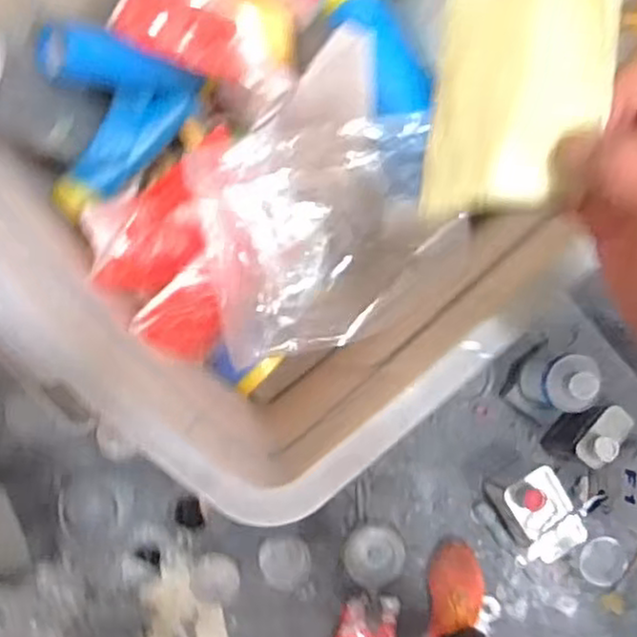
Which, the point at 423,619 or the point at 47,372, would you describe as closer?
the point at 47,372

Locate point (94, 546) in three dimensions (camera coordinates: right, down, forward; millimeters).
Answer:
(-439, 449, 1346)

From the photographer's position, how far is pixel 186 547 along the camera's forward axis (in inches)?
54.17

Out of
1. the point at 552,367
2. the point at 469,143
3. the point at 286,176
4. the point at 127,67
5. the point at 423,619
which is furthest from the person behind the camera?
the point at 423,619

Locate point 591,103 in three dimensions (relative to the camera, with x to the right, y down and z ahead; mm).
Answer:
(116, -90, 313)

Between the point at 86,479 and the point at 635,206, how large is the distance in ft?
3.940

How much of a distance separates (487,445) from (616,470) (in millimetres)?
256

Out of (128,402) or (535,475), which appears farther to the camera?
(535,475)

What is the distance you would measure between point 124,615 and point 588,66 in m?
1.381

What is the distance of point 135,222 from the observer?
0.524 m

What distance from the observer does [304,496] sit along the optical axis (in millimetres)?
420

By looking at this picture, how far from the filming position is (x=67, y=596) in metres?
1.378

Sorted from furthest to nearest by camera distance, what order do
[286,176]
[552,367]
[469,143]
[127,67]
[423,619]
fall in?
[423,619] > [552,367] > [127,67] > [286,176] > [469,143]

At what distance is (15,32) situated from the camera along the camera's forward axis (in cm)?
61.3

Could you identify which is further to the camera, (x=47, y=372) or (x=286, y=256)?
(x=286, y=256)

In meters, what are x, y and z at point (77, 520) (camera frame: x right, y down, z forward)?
(-0.461, 0.387, 1.321)

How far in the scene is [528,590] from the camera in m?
1.432

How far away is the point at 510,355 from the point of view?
1.471m

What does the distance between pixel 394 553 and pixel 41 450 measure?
0.722 metres

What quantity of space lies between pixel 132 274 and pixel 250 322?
0.098 meters

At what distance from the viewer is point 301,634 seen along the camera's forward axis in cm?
138.2

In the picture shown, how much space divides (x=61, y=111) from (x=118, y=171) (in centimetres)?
8.1

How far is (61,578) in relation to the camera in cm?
136.9
